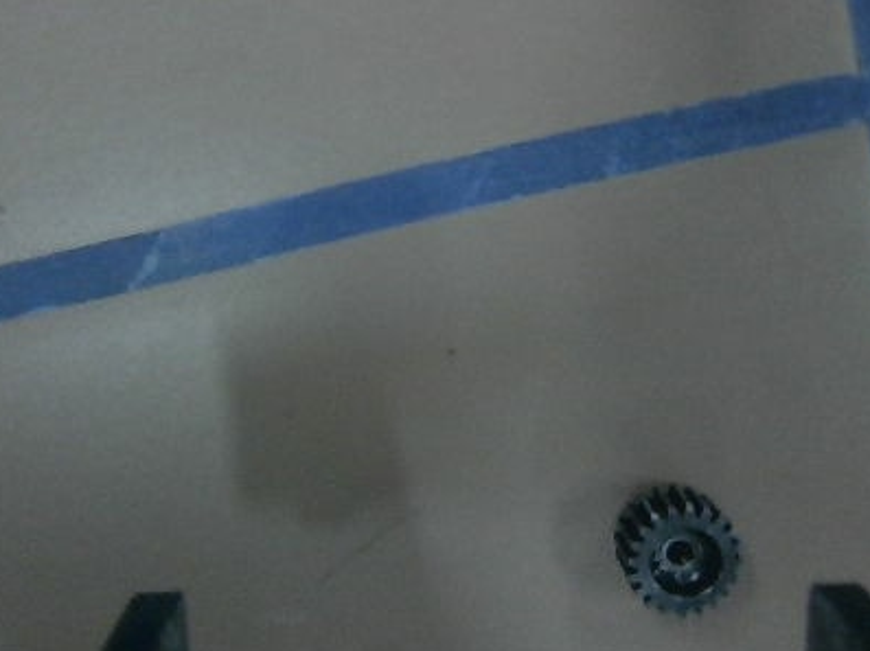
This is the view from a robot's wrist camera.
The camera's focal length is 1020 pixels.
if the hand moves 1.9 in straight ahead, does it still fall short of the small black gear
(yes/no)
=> no
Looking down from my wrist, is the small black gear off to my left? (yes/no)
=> no
